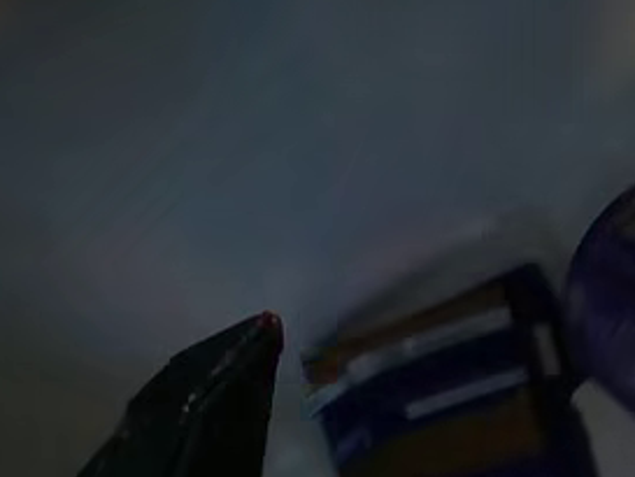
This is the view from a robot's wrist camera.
Relative to the camera, the surface at column 352, row 266 sits at a depth of 29.6 cm.
The estimated distance from the surface at column 573, row 438 to the surface at column 554, row 417 is 0.8 cm.
The estimated depth of the surface at column 547, row 375 from the camera is 26.9 cm.
The distance between the camera and the surface at column 191, row 382 comes out to 9.1 cm.
